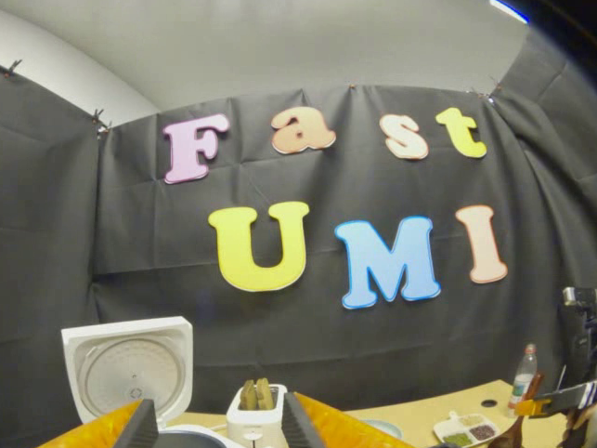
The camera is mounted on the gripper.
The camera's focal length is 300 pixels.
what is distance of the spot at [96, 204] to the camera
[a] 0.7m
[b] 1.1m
[b] 1.1m
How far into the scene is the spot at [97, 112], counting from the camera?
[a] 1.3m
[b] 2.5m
[a] 1.3m
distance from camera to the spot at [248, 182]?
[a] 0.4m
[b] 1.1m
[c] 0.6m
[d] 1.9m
[b] 1.1m
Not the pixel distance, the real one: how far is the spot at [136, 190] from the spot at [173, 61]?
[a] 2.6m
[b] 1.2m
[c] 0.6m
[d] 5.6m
[a] 2.6m
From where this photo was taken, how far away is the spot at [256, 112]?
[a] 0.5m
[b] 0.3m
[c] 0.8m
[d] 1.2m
[d] 1.2m
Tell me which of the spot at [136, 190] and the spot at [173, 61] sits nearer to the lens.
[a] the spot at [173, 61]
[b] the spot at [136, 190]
[b] the spot at [136, 190]
